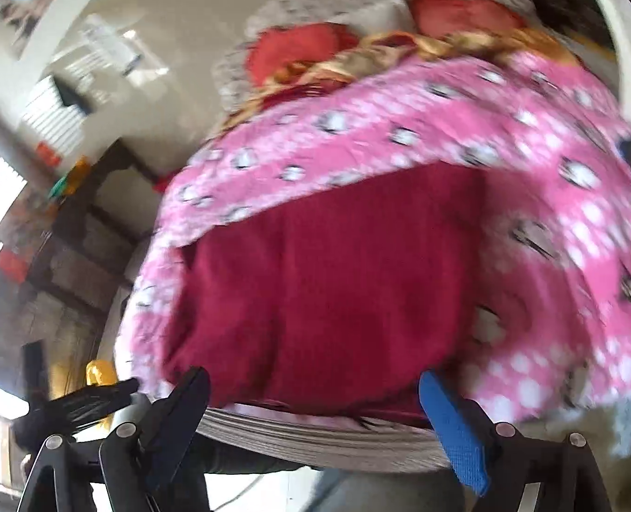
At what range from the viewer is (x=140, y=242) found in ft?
7.385

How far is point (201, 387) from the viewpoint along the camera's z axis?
0.313ft

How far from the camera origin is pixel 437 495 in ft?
0.508

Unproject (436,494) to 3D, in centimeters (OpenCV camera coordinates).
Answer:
(10.0, 18.6, 15.5)

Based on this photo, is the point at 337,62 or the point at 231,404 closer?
the point at 231,404

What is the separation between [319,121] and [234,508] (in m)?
1.108

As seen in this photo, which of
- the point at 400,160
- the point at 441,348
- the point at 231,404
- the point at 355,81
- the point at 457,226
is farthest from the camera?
the point at 355,81

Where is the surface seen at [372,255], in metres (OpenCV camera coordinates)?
(0.050, -0.001, 0.253)

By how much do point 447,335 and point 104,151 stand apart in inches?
88.15

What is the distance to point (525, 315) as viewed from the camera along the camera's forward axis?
17.7 centimetres

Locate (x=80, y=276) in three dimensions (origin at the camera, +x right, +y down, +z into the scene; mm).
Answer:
(-1823, 87, 1692)

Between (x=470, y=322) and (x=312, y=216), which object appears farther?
(x=312, y=216)

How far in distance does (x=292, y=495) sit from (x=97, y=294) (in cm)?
211.4

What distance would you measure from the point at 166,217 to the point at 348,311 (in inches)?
22.04

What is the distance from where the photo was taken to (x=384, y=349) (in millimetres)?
201

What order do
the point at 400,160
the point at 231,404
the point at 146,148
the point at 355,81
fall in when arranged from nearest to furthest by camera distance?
the point at 231,404 → the point at 400,160 → the point at 355,81 → the point at 146,148

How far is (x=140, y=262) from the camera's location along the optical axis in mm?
2017

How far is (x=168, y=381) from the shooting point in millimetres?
284

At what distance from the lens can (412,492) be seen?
0.520ft

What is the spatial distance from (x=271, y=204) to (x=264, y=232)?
4.53 inches

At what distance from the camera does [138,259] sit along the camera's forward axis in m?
2.081

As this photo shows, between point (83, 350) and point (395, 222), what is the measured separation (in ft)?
8.091

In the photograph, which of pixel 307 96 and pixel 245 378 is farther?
pixel 307 96
